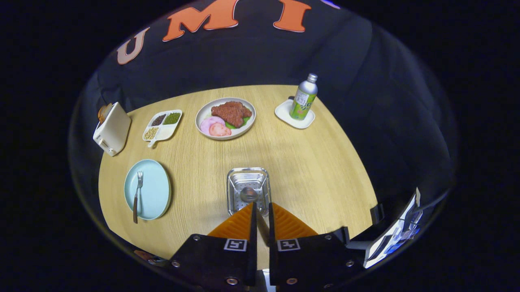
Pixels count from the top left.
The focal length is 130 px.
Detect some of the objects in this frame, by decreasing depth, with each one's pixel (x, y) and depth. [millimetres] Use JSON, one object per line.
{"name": "white divided dish", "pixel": [282, 111], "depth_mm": 475}
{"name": "round white plate", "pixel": [204, 112], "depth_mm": 439}
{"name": "cooked meat patty", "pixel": [233, 112], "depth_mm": 416}
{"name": "tomato slice", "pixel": [217, 129], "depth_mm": 394}
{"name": "white divided dish", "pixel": [164, 132], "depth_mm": 377}
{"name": "green aluminum bottle", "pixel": [306, 92], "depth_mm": 342}

